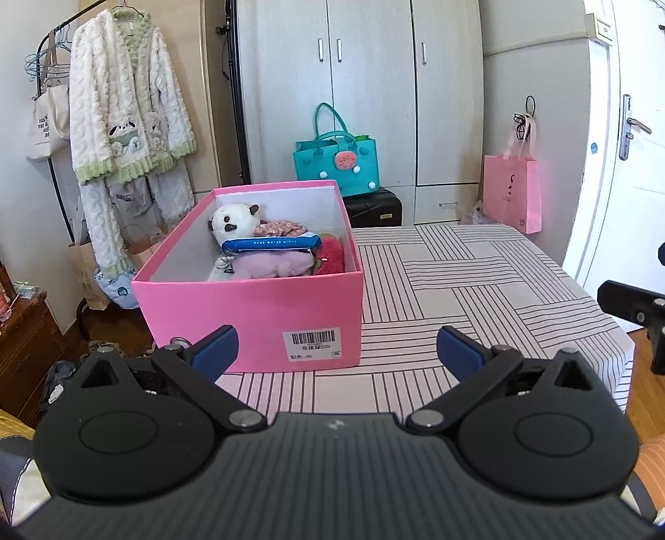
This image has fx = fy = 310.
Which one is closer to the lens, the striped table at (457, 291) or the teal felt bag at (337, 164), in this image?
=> striped table
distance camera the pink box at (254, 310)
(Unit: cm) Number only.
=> 24.2
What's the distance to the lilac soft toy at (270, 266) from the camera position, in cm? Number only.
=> 36.4
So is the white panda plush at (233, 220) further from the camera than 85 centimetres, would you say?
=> no
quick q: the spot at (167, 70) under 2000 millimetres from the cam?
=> yes
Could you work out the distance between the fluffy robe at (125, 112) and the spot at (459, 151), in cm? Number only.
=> 134.0
